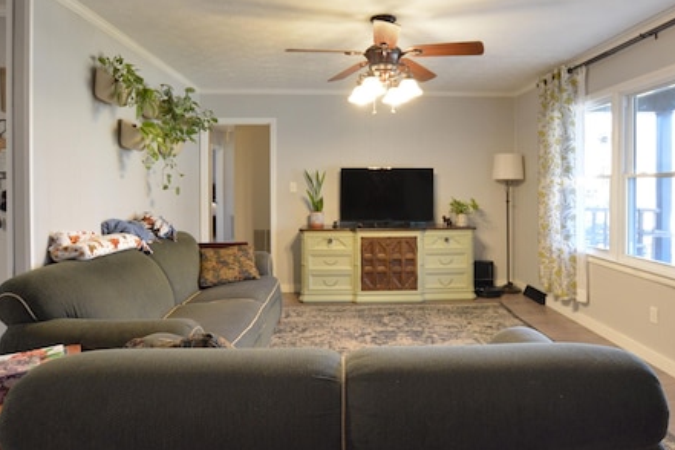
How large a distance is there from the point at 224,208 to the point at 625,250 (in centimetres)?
498

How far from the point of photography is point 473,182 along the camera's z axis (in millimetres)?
5171

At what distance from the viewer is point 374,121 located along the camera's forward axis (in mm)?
5071

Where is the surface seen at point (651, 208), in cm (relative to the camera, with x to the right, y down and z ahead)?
(233, -12, 309)

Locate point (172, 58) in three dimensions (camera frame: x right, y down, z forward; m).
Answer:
(-1.44, -1.47, 3.81)

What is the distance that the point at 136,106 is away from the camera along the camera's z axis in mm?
3334

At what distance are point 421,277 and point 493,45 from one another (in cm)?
251

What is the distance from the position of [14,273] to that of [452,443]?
2447 mm

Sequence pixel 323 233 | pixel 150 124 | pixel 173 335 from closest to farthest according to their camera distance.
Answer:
pixel 173 335
pixel 150 124
pixel 323 233

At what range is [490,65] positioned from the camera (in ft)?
12.7

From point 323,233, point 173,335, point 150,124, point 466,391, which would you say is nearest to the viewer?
point 466,391

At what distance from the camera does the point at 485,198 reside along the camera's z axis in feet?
17.0

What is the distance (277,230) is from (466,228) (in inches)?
85.2

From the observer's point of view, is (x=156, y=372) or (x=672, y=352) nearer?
(x=156, y=372)

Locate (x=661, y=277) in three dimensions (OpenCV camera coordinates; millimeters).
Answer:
(2218, 356, 2876)

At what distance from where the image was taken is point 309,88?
4.87 metres

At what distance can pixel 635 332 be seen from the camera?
3169 millimetres

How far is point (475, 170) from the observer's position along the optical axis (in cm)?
516

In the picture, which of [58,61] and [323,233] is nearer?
[58,61]

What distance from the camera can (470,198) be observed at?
518cm

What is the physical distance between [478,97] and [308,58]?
2388mm

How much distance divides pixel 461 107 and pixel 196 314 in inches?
153

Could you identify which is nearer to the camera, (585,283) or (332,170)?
(585,283)
